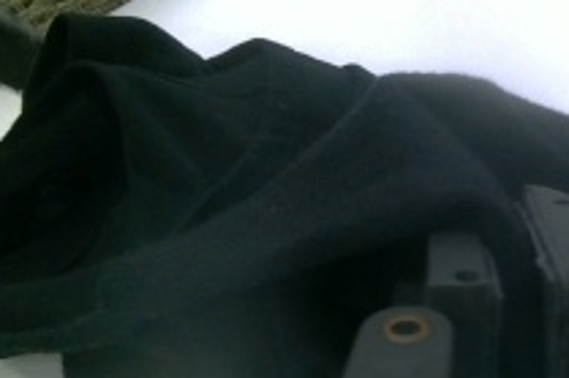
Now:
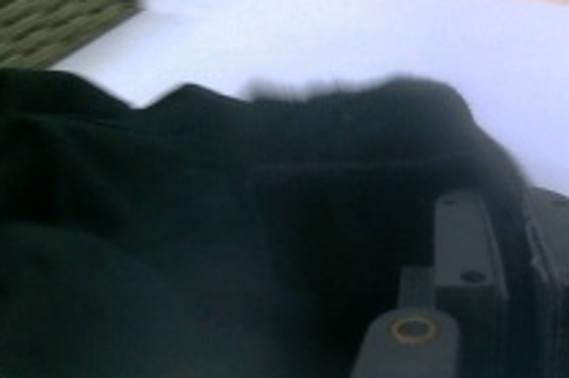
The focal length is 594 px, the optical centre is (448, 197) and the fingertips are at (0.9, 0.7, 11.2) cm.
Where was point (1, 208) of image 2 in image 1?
[59, 164]
